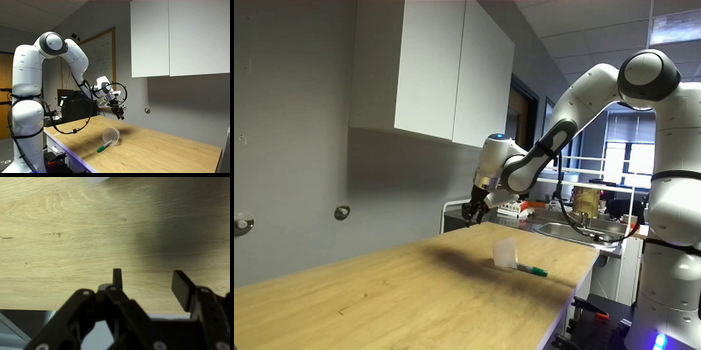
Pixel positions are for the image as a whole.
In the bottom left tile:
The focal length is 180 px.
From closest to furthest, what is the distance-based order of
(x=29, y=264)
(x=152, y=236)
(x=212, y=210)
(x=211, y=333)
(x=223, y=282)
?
(x=211, y=333)
(x=212, y=210)
(x=152, y=236)
(x=223, y=282)
(x=29, y=264)

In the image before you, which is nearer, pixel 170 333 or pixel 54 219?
pixel 170 333

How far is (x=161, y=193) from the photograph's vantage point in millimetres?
242

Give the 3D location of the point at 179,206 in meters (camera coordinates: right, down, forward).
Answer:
(0.092, -0.082, 0.252)

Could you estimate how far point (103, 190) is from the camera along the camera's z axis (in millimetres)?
253

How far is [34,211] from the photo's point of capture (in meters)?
0.296

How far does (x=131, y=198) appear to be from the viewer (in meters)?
0.255

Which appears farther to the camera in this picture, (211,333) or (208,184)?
(208,184)

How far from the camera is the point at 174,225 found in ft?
0.899

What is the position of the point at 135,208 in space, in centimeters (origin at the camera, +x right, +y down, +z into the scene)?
(3.0, -8.2, 26.3)

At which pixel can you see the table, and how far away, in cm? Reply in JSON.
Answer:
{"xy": [65, 251], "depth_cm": 34.6}

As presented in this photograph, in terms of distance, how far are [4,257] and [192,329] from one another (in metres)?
0.417

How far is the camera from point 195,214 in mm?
257

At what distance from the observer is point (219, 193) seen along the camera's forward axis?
233 mm

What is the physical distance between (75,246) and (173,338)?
0.911 feet

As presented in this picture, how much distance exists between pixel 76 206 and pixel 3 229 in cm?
16.8

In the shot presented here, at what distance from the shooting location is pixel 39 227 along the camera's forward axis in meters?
0.317

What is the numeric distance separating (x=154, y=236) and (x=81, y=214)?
127mm
